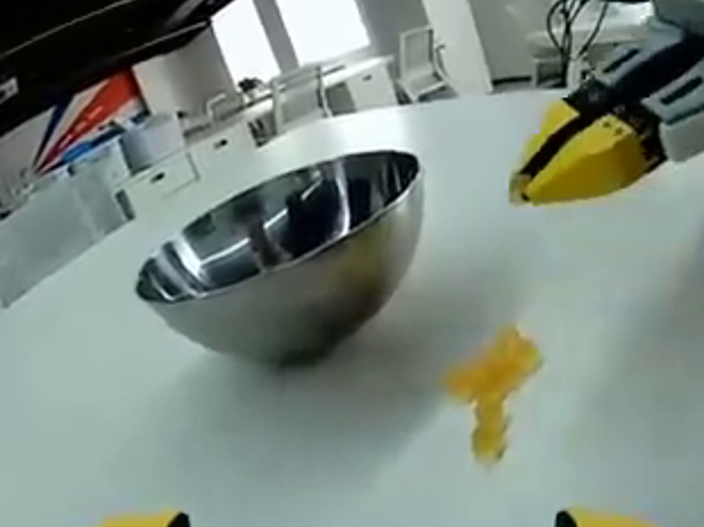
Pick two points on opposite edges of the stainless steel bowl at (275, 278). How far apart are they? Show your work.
Real span: about 15.5 cm
Edges: (174, 327), (422, 203)
Span in the image = sqrt((422 - 174)^2 + (327 - 203)^2) = 277 px
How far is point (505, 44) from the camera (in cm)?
419.0
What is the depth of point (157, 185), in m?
2.270
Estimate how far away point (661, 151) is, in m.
0.178
